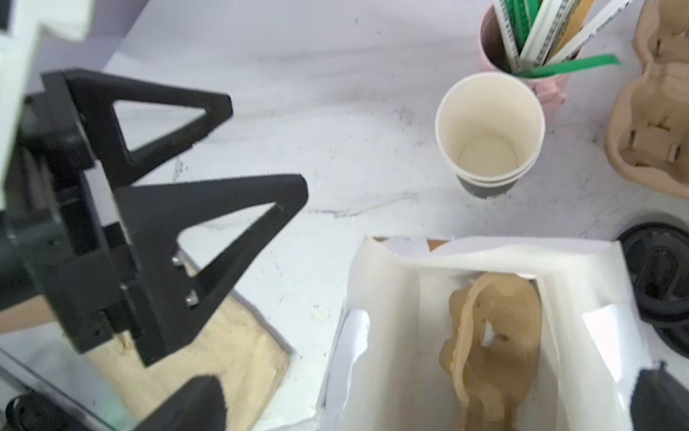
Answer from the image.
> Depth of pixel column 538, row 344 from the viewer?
39.0 centimeters
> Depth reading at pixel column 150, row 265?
17.2 centimeters
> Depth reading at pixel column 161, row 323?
18.5 centimeters
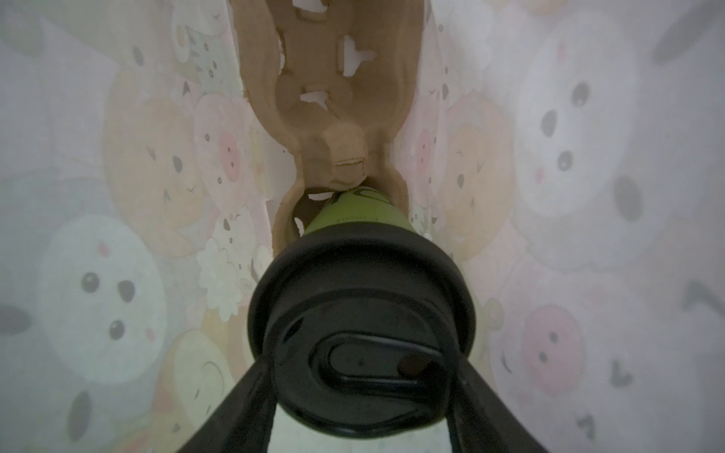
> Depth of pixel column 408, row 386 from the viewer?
8.2 centimeters
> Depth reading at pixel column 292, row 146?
12.9 centimeters
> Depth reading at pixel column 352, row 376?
8.3 centimeters
